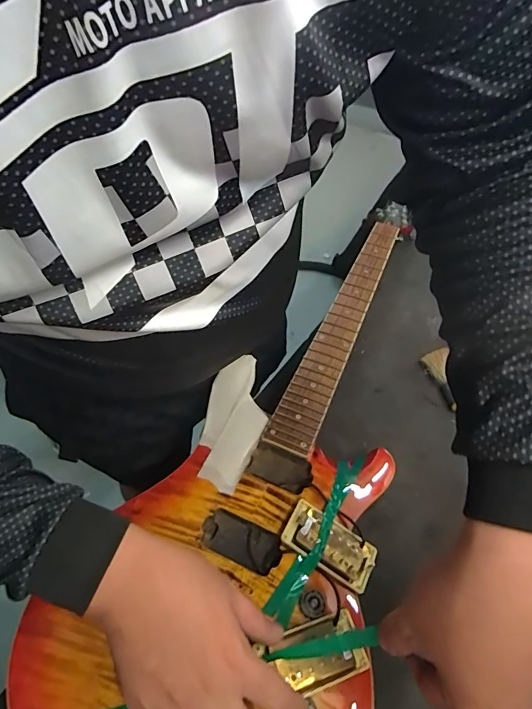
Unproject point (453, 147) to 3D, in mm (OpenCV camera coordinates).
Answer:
(113, -125, 250)

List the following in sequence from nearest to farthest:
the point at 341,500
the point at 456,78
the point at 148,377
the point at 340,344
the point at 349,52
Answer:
the point at 349,52, the point at 456,78, the point at 148,377, the point at 341,500, the point at 340,344

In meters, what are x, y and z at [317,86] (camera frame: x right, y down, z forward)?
(0.023, -0.119, 0.184)

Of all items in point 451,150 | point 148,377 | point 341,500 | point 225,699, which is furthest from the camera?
point 341,500

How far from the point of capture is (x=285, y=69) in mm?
173

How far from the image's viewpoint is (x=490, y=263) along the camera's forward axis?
0.822ft

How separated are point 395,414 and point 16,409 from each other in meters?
0.47

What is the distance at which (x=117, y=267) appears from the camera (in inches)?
10.10

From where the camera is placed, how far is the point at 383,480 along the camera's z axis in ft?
1.50

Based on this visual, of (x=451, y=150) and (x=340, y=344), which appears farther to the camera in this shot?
(x=340, y=344)

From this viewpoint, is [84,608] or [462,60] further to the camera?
[84,608]

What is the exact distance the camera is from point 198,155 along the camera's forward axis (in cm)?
20.4

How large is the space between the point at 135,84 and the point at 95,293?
0.417 feet

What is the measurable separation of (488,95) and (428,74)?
3.4 centimetres

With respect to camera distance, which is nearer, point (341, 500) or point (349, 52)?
point (349, 52)

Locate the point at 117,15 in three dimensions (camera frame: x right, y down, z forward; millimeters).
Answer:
(-53, -122, 149)

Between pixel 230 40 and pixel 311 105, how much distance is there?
49mm

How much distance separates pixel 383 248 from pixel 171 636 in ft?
2.04

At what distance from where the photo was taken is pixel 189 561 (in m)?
0.31

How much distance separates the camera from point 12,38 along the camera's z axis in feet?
0.47

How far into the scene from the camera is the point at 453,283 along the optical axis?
283mm

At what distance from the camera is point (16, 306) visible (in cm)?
25.3

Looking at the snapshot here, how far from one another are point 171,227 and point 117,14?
9.4 centimetres
